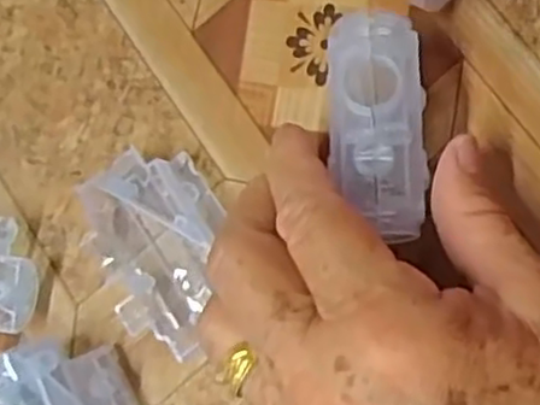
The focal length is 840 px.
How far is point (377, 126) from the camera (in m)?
0.238
